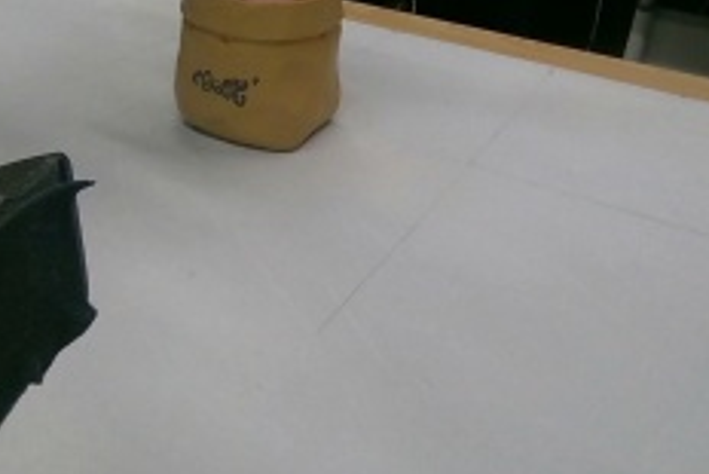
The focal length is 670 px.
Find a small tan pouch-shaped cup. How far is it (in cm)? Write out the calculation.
Pixel: (258, 81)
Edges: (181, 48), (333, 62)
Size in pixels = √((333 − 181)² + (62 − 48)²) = 153 px
Physical size ≈ 7.4 cm
Depth = focal length × physical size / size in pixels = 670 × 7.4 / 153 = 32.4 cm
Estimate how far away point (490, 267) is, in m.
0.255
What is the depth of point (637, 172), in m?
0.319
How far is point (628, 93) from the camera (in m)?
0.403
